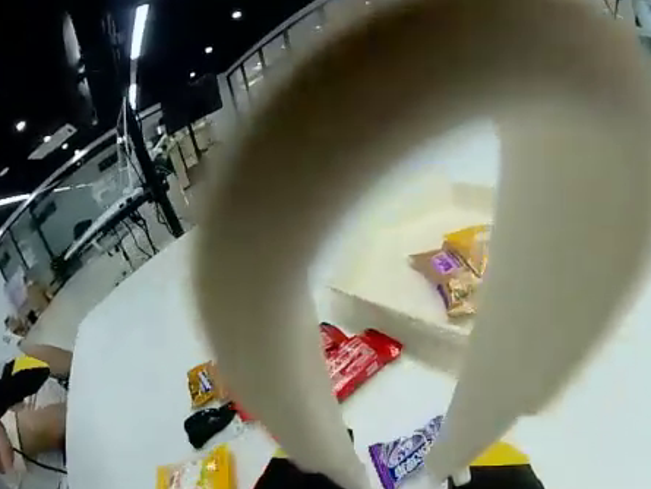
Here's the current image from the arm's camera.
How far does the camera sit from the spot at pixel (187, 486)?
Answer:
13.2 centimeters
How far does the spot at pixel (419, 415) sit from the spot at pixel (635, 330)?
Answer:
16.7 centimeters
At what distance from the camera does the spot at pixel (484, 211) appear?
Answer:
28.9 centimeters
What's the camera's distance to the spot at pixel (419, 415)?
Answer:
14.8 centimeters
